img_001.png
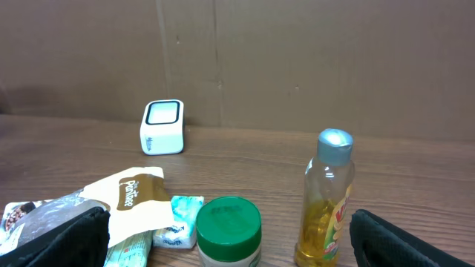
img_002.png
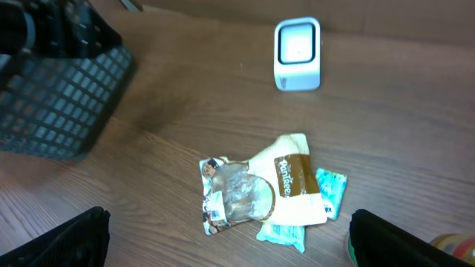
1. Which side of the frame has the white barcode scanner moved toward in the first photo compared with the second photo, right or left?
left
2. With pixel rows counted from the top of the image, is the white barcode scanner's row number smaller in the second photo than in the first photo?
yes
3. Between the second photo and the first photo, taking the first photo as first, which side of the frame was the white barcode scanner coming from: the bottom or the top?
the bottom
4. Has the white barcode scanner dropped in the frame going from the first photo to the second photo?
no
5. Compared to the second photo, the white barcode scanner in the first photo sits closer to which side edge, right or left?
left
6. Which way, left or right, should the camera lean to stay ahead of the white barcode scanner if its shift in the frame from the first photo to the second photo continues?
right
